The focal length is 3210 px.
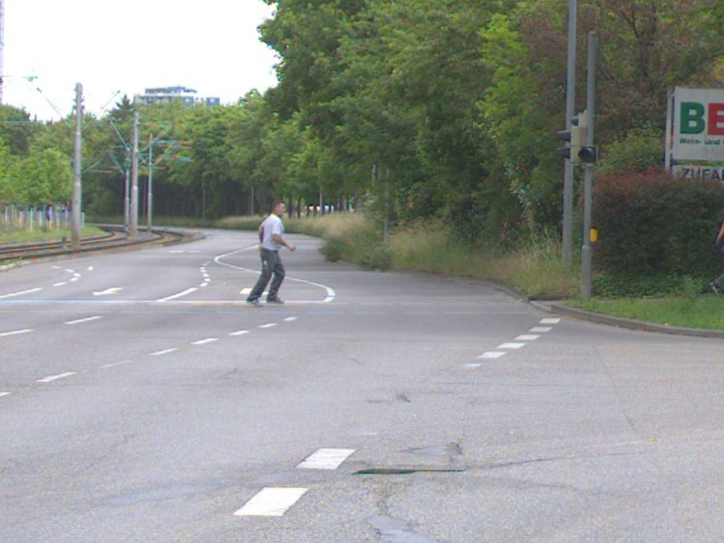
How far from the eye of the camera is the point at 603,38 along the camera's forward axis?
2264 inches

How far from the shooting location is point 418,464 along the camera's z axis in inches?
755

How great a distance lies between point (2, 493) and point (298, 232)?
35.0 m

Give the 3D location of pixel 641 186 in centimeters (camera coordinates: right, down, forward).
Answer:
(465, -140, 5341)

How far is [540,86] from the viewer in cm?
6000

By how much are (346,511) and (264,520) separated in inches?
29.4

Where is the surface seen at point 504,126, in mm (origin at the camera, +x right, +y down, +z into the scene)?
(2919, -2943, 65754)

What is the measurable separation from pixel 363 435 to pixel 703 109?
3407 centimetres

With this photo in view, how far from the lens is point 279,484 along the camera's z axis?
17434mm

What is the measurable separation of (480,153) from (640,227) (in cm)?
2131

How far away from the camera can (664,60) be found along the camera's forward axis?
59274 millimetres

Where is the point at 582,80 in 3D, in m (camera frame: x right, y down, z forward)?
(4.03, -3.48, 58.66)

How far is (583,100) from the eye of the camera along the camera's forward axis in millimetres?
59525

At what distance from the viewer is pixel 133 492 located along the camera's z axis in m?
16.9

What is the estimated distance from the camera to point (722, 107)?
180 ft

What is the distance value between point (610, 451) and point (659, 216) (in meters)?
33.0

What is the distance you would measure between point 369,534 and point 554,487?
9.73 ft

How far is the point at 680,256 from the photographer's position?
2194 inches
